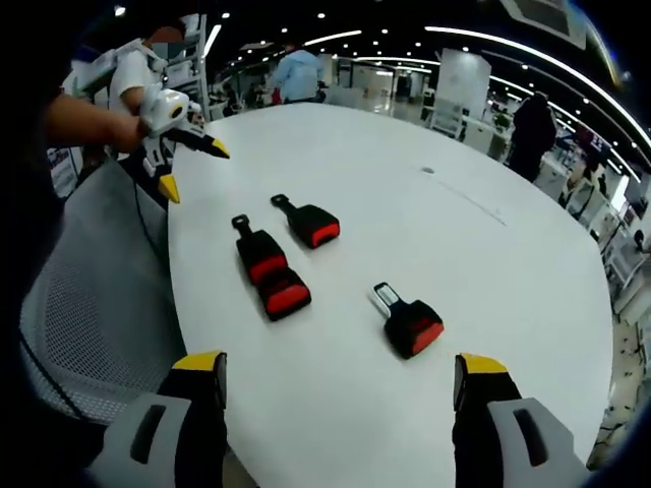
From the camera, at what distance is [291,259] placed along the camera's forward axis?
0.28 metres

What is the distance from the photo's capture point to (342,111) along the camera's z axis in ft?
3.63

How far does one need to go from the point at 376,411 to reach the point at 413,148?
0.73m

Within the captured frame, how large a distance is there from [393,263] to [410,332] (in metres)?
0.11

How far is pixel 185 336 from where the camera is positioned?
19.6 centimetres

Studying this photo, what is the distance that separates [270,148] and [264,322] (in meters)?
0.56

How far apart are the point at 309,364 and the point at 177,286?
0.692ft

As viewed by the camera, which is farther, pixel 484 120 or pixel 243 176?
pixel 484 120

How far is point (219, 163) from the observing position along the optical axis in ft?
1.77

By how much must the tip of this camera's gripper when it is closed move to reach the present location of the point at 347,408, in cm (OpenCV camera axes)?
(1.0, 7.9, 3.4)

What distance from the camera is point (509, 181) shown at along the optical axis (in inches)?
21.95

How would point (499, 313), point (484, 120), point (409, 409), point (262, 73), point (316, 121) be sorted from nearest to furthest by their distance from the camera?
point (409, 409) < point (499, 313) < point (316, 121) < point (484, 120) < point (262, 73)

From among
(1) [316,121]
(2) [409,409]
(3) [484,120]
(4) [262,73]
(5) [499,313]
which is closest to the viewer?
(2) [409,409]

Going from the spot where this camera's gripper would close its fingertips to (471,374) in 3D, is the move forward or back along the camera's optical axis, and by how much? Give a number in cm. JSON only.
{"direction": "back", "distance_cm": 5.0}

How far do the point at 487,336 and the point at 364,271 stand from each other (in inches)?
7.23

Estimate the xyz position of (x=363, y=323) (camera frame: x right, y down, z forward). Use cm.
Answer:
(3.4, 7.6, 22.2)

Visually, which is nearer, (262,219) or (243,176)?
(262,219)

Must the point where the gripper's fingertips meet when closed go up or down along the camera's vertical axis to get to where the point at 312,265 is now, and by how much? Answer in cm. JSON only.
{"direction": "up", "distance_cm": 4.5}

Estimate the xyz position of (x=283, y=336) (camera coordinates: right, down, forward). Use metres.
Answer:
(-0.051, 0.087, 0.210)

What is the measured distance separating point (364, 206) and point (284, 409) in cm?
32.8

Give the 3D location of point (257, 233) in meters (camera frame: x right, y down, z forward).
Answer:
(-0.100, -0.026, 0.278)

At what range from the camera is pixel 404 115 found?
11.881 ft

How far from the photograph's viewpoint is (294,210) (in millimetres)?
320

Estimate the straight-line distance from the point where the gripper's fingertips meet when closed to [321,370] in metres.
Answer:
0.08

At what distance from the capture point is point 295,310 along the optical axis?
22.8 cm

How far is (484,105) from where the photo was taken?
2.50m

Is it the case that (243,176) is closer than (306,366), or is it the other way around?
(306,366)
